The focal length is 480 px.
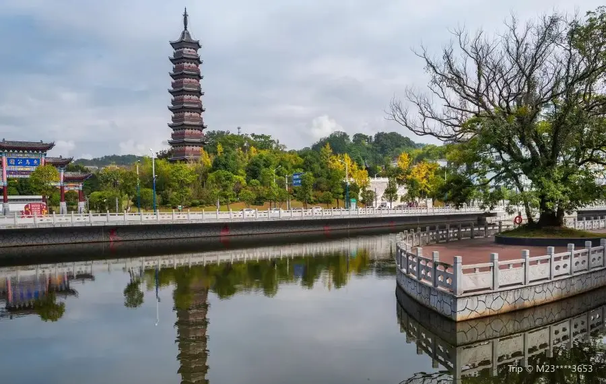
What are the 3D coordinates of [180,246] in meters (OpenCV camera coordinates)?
(-9.38, 4.21, 37.09)

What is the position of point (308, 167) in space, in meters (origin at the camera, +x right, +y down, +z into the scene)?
(0.93, -4.01, 78.94)

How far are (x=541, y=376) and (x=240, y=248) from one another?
1074 inches

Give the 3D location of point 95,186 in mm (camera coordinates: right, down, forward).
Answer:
(-31096, -857, 72375)

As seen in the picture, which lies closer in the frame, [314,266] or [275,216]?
[314,266]

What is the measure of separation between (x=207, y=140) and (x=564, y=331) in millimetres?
71542

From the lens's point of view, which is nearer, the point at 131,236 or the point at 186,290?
the point at 186,290

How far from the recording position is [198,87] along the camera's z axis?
240 ft

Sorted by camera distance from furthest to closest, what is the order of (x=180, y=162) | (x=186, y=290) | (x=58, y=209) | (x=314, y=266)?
(x=180, y=162) → (x=58, y=209) → (x=314, y=266) → (x=186, y=290)

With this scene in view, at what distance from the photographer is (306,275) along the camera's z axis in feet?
79.3

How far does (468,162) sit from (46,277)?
2219 centimetres

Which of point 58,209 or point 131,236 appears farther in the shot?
point 58,209

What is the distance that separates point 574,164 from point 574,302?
10025 millimetres

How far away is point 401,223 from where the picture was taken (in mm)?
54938

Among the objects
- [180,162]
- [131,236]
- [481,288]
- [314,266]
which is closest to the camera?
[481,288]

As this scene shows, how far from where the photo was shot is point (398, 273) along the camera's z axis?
19109 millimetres

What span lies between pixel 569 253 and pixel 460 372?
7036mm

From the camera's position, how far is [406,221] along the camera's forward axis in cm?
5469

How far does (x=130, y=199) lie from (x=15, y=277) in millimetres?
38106

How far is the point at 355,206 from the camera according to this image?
2344 inches

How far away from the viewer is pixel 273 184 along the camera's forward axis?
203ft

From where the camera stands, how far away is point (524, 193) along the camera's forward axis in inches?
827

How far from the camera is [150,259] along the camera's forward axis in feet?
100
